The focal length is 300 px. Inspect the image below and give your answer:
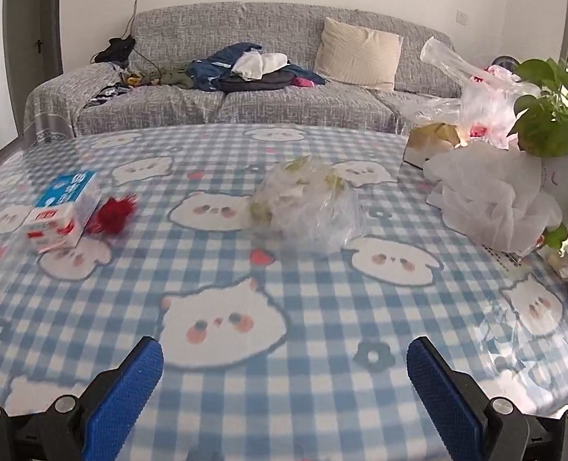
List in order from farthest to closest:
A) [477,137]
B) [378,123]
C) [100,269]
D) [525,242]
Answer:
[378,123], [477,137], [525,242], [100,269]

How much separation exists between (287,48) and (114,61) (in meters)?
0.959

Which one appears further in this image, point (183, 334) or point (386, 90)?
point (386, 90)

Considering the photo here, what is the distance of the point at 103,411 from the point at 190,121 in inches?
43.96

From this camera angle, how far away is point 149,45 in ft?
4.389

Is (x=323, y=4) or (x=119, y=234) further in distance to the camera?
(x=323, y=4)

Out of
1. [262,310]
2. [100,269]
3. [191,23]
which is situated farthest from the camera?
[191,23]

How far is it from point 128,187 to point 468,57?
221.3 centimetres

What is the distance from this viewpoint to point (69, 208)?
0.883ft

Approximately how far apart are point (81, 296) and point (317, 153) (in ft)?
1.336

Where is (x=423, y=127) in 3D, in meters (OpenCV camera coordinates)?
(0.242, -0.186, 0.474)

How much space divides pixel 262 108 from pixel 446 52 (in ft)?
2.587

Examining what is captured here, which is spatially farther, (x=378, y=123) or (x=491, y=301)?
(x=378, y=123)

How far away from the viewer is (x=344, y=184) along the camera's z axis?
0.931 ft

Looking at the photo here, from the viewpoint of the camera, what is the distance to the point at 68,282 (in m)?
0.241

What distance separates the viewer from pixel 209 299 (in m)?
0.243

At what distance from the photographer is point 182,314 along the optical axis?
227 millimetres

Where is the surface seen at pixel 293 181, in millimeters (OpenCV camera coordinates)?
(10, -49, 305)

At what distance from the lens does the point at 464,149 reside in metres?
0.412

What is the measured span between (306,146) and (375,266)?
0.987ft

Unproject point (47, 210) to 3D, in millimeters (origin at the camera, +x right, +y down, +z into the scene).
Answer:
(-266, -29, 266)

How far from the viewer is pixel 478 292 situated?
26.4 centimetres

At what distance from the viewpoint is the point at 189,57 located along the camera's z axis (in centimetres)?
137.6
